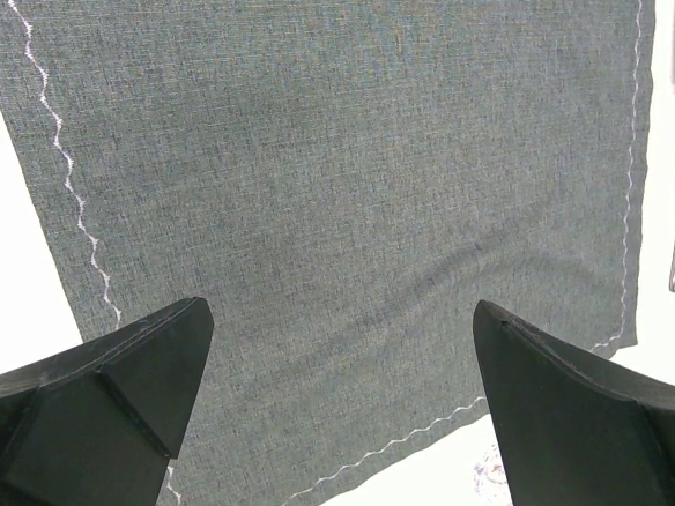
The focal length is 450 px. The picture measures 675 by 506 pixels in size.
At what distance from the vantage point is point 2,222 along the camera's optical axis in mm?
235

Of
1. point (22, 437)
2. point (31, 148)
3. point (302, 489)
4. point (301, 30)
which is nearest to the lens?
point (22, 437)

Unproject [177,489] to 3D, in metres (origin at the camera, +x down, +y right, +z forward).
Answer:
(0.159, -0.108, 0.305)

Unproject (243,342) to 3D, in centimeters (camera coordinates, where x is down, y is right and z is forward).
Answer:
(5.9, -6.2, 30.2)

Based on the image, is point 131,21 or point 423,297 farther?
point 423,297

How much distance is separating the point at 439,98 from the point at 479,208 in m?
0.092

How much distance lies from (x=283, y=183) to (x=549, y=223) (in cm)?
24.5

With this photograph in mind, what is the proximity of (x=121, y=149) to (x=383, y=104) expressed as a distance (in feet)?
0.541

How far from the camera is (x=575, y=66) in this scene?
0.367 metres

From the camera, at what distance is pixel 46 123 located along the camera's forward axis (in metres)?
0.234

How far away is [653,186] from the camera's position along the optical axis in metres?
0.443

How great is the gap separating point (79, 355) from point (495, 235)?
333 millimetres

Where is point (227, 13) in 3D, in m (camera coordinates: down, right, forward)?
(-0.135, -0.062, 0.257)

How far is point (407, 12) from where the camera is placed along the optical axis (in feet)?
0.982

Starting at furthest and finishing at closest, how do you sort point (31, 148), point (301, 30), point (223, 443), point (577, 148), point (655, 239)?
point (655, 239), point (577, 148), point (223, 443), point (301, 30), point (31, 148)

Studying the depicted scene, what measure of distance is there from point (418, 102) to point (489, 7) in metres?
0.090

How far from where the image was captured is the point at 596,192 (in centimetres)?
41.0

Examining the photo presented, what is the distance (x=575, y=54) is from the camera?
1.195ft

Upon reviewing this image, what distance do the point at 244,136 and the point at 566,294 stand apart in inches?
13.03

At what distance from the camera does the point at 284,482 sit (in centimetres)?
33.8

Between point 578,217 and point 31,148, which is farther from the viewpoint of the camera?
point 578,217

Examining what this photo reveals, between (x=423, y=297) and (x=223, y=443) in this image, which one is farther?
(x=423, y=297)

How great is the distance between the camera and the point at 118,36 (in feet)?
0.782
